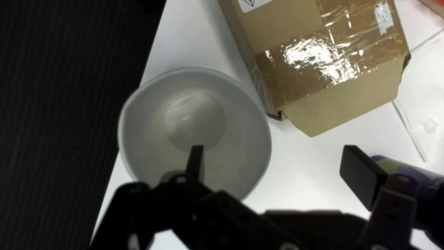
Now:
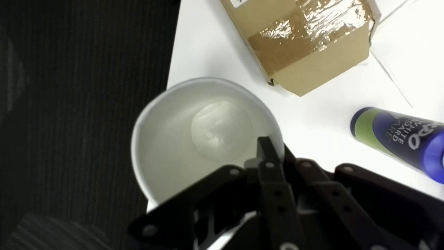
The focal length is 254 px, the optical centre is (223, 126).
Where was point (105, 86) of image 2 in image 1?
[52, 92]
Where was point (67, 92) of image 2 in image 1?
[1, 92]
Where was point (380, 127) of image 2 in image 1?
hidden
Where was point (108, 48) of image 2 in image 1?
[63, 49]
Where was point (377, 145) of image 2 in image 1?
hidden
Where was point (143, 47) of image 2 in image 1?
[106, 54]
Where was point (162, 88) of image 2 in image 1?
[122, 101]
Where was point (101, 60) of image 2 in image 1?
[52, 62]
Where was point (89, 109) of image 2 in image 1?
[28, 115]
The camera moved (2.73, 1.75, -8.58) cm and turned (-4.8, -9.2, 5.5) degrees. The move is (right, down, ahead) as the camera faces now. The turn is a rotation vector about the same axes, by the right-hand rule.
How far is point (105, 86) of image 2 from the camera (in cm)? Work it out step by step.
In image 1: (52, 92)
Lens distortion: small
With the camera's turn undone = (52, 92) rotated by (4.8, 9.2, -5.5) degrees = (101, 88)
Shift in x = 101 - 105 = -4 px, too small to triangulate
Depth by eye ~ 112.8 cm
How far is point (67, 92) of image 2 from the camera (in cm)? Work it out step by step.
In image 1: (1, 92)
Lens distortion: small
With the camera's turn undone = (1, 92) rotated by (4.8, 9.2, -5.5) degrees = (60, 93)
Shift in x = 60 - 67 = -7 px, too small to triangulate
Depth by eye ~ 114.1 cm
